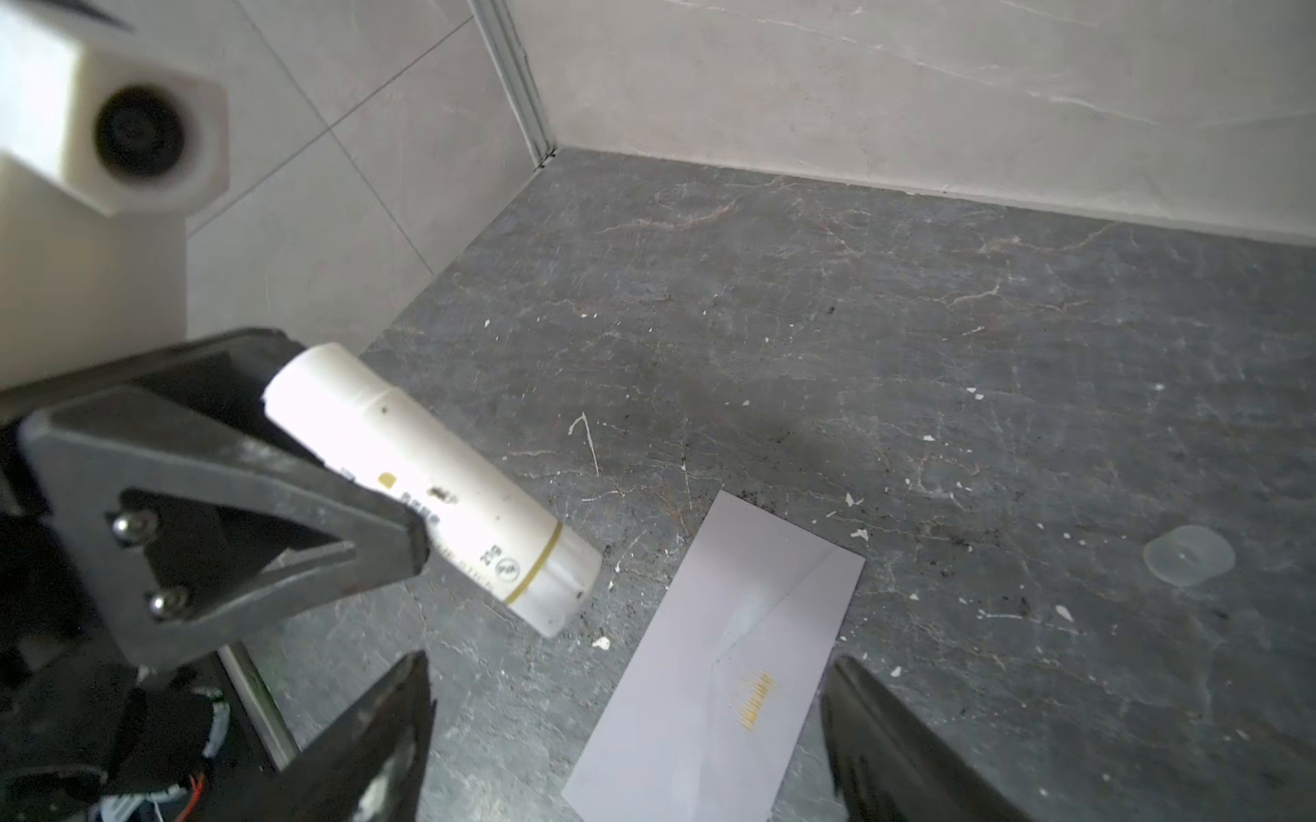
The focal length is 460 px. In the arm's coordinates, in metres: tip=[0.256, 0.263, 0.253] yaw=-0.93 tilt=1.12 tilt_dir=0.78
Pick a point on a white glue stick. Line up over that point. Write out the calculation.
White glue stick: pixel (427, 477)
Spot straight below the gripper: (728, 740)
Error right in the image ≈ -0.044 m
Error up in the image ≈ 0.039 m
Image right, in the arm's axes = (cos(yaw), sin(yaw)) = (cos(-0.93), sin(-0.93)) = (0.598, -0.802)
Image up, in the arm's axes = (-sin(yaw), cos(yaw)) = (0.802, 0.598)
Move = error right * image right + error up * image up = -0.044 * (0.598, -0.802) + 0.039 * (0.802, 0.598) = (0.005, 0.059) m
Target = tip + move = (0.256, 0.263) + (0.005, 0.059) = (0.261, 0.322) m
Distance to move = sqrt(0.005^2 + 0.059^2) = 0.059 m
Lined up before the move (within 0.02 m)? 0.059 >= 0.02, so no
